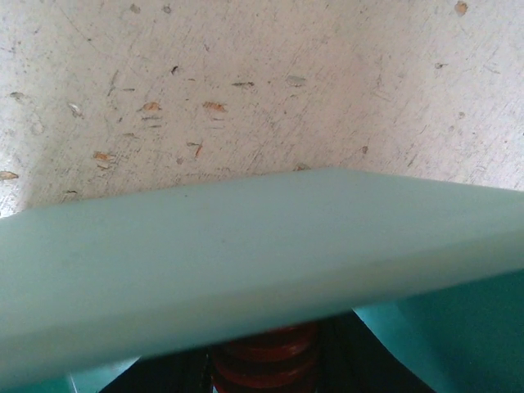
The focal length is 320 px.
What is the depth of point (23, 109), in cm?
7.7
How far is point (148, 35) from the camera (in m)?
0.079
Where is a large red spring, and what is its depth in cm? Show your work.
Position in the image: (277, 360)
Opposite edges: (211, 358), (318, 358)
Size in pixels = 318 − 211 = 107 px
Physical size ≈ 2.6 cm
Distance = focal length × physical size / size in pixels = 320 × 2.6 / 107 = 7.8 cm
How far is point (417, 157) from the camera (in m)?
0.106
